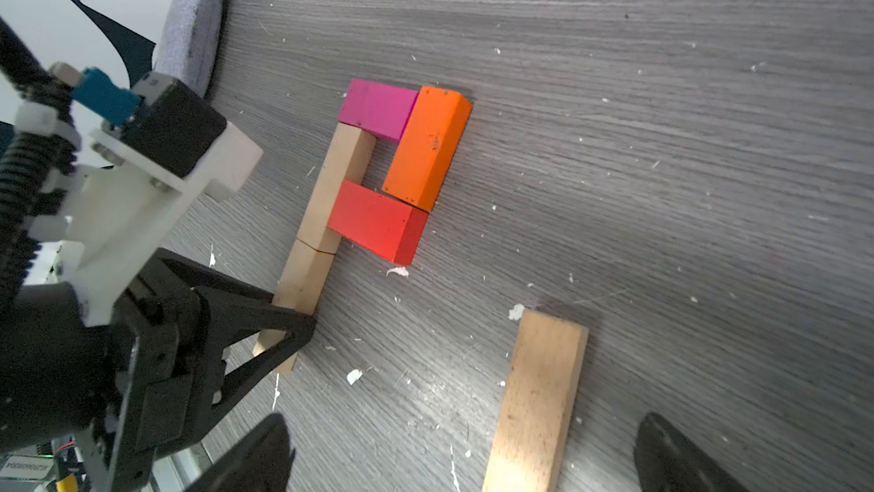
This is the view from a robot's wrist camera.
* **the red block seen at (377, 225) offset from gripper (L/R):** Left 5 cm.
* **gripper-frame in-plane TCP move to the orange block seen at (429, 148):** Left 2 cm and up 3 cm.
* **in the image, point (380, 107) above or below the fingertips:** Above.
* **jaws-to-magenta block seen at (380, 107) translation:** Left 6 cm, up 5 cm and forward 16 cm.
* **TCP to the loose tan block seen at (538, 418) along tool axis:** 3 cm.
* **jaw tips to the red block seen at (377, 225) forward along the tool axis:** 12 cm.
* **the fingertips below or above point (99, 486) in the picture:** Above.
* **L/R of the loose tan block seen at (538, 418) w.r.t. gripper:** Right.
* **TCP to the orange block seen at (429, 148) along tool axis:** 13 cm.
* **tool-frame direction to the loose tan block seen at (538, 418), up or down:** Down.
